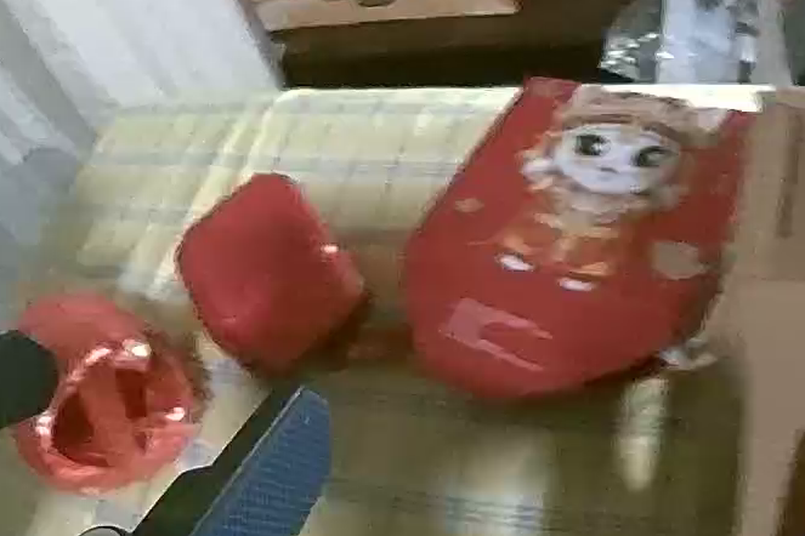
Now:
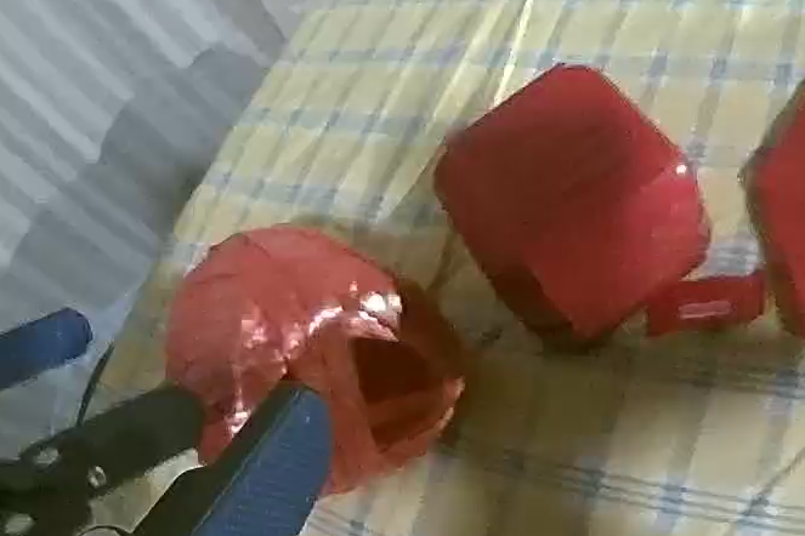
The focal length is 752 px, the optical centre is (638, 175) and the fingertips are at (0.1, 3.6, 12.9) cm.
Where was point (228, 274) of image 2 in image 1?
[35, 324]
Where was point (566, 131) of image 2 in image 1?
[260, 224]
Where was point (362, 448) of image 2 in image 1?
[129, 452]
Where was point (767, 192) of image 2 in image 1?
[413, 263]
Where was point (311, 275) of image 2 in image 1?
[92, 326]
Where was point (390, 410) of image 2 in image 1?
[148, 424]
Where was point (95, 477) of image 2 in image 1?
out of view
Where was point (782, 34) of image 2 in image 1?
[445, 137]
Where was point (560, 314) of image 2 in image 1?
[254, 356]
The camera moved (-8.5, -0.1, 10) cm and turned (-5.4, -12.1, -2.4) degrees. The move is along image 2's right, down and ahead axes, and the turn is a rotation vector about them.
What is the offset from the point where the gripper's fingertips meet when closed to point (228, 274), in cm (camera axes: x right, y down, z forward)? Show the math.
Same point in image 1: (35, 324)
Lens distortion: too large to triangulate
Depth by eye ≈ 21.8 cm
Right of the camera ≈ -13.4 cm
Down from the camera ≈ 3.2 cm
Offset = (right, down, depth) - fingertips = (-13.4, 3.2, 21.8) - (0.1, 3.6, 12.9) = (-13.5, -0.4, 8.9) cm
Is that point where the fingertips would close? no
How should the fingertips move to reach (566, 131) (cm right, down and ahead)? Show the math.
Same point in image 1: (260, 224)
Lens distortion: too large to triangulate
Depth by eye ≈ 25.8 cm
Right of the camera = (x - centre x) × depth / focal length = (566 - 638) × 25.8 / 752 = -2.5 cm
Down from the camera = (y - centre y) × depth / focal length = (131 - 175) × 25.8 / 752 = -1.5 cm
Offset = (right, down, depth) - fingertips = (-2.5, -1.5, 25.8) - (0.1, 3.6, 12.9) = (-2.6, -5.1, 12.9) cm
Is that point where the fingertips would close? no
